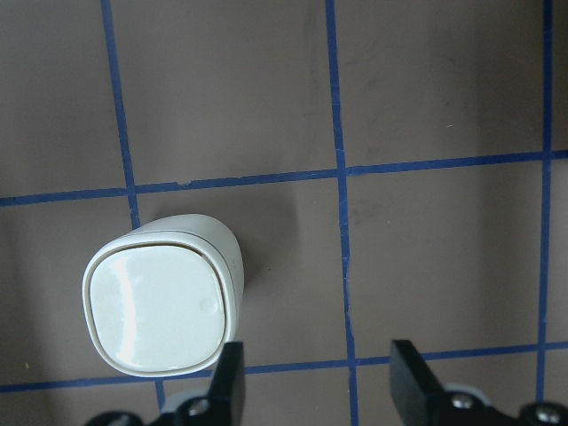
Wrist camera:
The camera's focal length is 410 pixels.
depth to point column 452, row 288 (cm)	48.7
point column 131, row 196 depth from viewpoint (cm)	46.7
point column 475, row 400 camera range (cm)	11.1
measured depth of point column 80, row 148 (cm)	45.7
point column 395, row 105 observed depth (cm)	44.9
